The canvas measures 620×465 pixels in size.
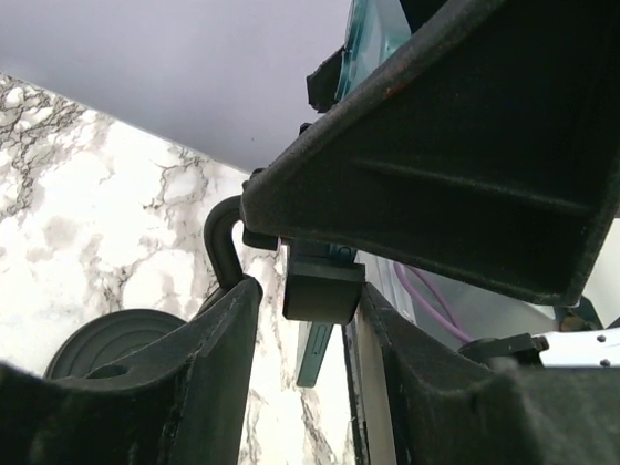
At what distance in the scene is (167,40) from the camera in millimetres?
396

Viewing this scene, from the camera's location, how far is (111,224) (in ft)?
1.123

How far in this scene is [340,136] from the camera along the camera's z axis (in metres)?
0.092

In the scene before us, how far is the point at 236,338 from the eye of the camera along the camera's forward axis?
10.9 centimetres

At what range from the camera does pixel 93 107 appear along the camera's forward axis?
39.8 centimetres

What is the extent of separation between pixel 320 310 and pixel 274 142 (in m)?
0.389

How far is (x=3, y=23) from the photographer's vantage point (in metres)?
0.373

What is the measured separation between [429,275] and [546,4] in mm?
516

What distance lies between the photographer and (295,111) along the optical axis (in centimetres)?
46.7

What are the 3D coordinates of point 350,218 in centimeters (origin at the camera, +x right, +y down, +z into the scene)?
(1.0, -0.3, 10.6)

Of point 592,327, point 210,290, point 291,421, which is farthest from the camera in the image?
point 592,327

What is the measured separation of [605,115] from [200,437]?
0.289ft

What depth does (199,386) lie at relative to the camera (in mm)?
78

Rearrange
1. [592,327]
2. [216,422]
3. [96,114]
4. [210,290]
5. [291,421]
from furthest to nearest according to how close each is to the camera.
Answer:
1. [592,327]
2. [96,114]
3. [210,290]
4. [291,421]
5. [216,422]

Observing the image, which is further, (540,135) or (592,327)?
(592,327)

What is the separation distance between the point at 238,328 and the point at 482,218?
6.4 cm

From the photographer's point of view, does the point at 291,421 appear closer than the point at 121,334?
No

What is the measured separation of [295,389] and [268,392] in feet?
0.085

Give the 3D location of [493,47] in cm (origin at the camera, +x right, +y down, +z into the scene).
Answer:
(3.0, -3.1, 7.0)

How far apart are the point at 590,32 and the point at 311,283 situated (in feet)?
0.289

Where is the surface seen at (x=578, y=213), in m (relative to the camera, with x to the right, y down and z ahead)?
(0.048, -0.003, 0.076)

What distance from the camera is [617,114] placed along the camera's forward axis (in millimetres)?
65

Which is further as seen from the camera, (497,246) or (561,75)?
(497,246)
